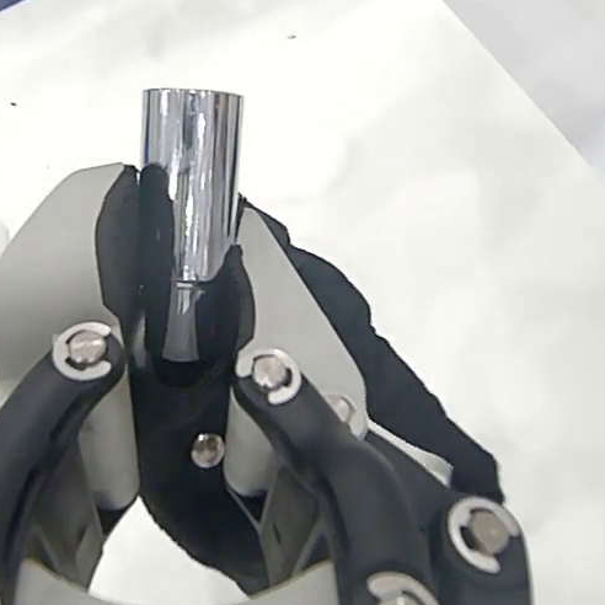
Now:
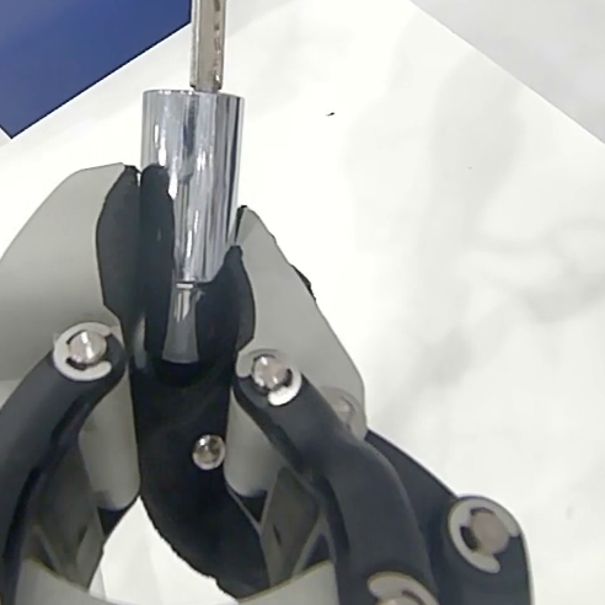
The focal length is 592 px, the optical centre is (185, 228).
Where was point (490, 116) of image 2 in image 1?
[437, 57]
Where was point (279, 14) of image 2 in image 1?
out of view
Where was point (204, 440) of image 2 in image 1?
moved
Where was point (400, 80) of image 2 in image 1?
[363, 13]
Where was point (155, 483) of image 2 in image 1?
on the gripper
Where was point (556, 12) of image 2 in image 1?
out of view
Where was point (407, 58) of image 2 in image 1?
out of view
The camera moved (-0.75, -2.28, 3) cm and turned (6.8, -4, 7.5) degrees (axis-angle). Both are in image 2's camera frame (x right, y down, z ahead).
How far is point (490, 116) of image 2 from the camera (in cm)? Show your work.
Match in image 1: (437, 57)
Lens distortion: small
Corrected for the turn = (437, 57) rotated by (-6.8, 4, -7.5) degrees = (458, 93)
Shift in x = 458 - 490 = -32 px
Pixels from centre = 458 - 185 = 273 px
Depth = (focal length × move right - pixels from centre × move ahead) / shift = (592 × (-0.75) - 273 × 3) / (-32) = (-444 - 819) / (-32) = -1263 / (-32) = 39.5 cm
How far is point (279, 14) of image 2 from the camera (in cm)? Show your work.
Match in image 1: out of view, so can't triangulate
Depth by eye ≈ 54.7 cm
